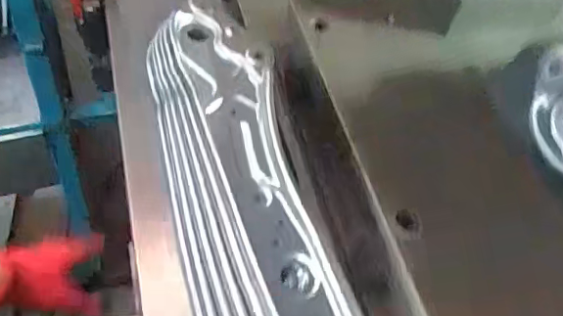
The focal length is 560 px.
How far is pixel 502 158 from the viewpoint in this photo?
704 millimetres

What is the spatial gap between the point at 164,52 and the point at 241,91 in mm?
107

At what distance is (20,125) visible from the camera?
3.086 ft

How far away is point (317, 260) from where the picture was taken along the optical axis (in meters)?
0.505

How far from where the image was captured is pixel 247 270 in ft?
1.604

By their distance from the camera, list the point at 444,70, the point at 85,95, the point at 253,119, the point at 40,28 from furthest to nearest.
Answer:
the point at 85,95
the point at 40,28
the point at 444,70
the point at 253,119

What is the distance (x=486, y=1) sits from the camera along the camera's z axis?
58.1 centimetres

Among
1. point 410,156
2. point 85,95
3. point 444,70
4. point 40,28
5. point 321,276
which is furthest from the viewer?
point 85,95

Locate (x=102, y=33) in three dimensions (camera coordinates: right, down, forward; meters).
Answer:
(-0.274, -0.190, 0.833)

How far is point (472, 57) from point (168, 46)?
336 mm

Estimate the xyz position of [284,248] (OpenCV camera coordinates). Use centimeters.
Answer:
(0.2, 8.1, 49.9)

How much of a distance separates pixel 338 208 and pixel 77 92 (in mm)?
563

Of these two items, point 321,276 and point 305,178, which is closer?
point 321,276

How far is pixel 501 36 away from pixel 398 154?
0.635ft

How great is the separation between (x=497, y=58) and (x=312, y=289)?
33.6 cm

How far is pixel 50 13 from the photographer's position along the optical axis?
80.4cm

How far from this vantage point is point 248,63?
0.614m

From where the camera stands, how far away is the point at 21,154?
990 mm

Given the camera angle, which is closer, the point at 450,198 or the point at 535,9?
the point at 535,9

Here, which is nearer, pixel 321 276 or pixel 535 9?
pixel 321 276

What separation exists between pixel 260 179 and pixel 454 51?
26.7 cm

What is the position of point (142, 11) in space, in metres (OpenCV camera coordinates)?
(-0.200, -0.212, 0.790)

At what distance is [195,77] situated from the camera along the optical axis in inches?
23.22
